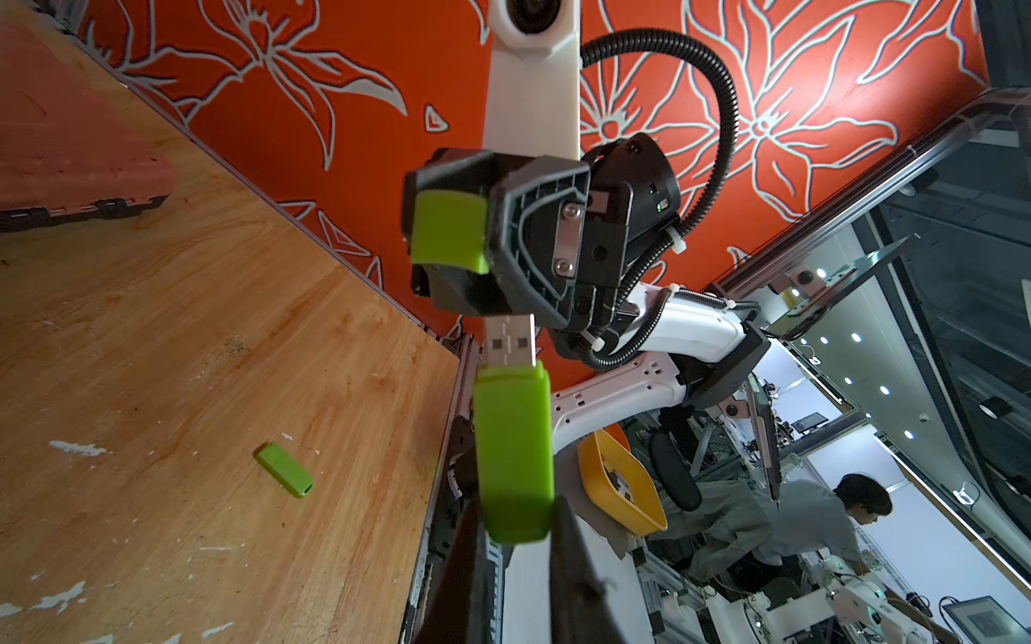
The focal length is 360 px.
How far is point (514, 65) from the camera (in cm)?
17.2
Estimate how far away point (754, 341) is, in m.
0.412
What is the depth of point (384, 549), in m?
0.377
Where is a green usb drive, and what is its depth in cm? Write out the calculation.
Pixel: (277, 461)
Edges: (262, 448), (309, 491)
Size in pixels = √((309 - 262)² + (491 - 448)²) = 64 px
Physical size ≈ 5.9 cm
Depth = focal length · physical size / size in pixels = 360 · 5.9 / 64 = 33.2 cm
